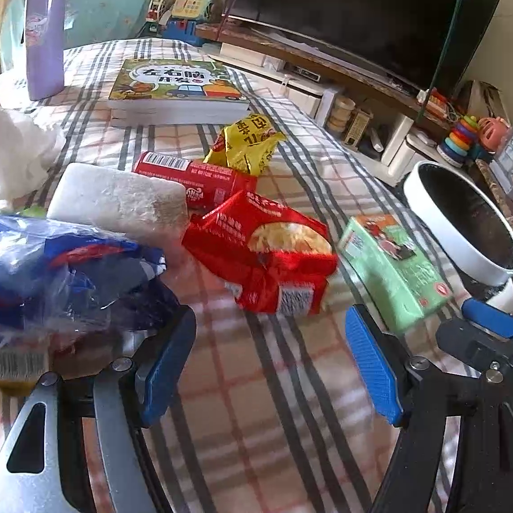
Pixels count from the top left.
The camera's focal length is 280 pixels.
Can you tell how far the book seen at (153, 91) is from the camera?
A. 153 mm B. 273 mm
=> B. 273 mm
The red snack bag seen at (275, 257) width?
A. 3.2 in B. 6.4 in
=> A. 3.2 in
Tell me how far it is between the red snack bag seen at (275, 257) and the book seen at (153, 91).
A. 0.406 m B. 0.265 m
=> B. 0.265 m
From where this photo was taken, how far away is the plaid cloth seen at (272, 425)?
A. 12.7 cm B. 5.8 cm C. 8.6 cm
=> A. 12.7 cm
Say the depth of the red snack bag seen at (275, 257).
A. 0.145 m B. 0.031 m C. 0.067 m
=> A. 0.145 m
